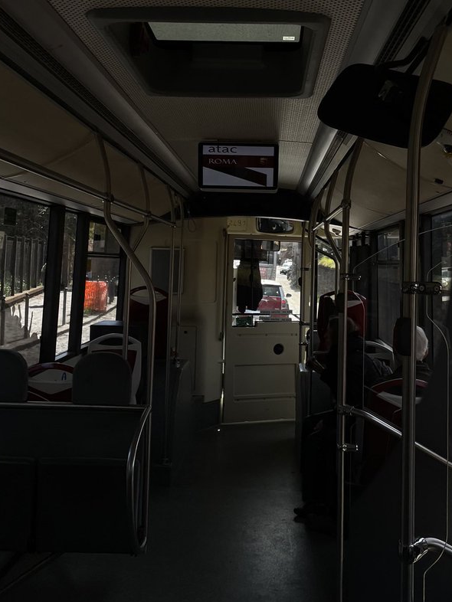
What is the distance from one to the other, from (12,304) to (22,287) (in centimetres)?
23

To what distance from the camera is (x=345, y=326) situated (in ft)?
9.60

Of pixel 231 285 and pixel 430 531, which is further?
pixel 231 285

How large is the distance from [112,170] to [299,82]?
2232 mm

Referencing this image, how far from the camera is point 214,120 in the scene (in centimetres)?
358

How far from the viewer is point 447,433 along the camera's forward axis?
233 cm

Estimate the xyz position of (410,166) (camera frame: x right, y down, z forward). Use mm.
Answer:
(479, -349, 1606)

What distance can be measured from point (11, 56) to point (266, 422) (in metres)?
6.28

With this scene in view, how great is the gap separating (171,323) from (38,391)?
1.52 metres

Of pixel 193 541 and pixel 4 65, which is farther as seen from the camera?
pixel 193 541

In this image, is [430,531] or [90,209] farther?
[90,209]

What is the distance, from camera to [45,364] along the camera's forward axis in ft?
18.2

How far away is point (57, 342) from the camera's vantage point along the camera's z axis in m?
6.14

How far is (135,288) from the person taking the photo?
744 centimetres

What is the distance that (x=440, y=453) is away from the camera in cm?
254

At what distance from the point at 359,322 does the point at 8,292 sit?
2.66 meters

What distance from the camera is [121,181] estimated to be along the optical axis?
5.04m

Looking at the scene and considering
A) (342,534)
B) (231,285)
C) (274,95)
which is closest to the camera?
(274,95)

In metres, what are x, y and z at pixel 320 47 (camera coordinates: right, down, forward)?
(0.34, -0.91, 2.18)

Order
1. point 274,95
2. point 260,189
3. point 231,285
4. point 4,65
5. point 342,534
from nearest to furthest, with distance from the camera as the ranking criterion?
point 4,65 → point 274,95 → point 342,534 → point 260,189 → point 231,285

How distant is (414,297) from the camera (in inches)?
66.2

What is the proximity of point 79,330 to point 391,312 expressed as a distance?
4.31 m

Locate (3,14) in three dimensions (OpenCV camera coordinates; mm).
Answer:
(-691, -886, 1896)
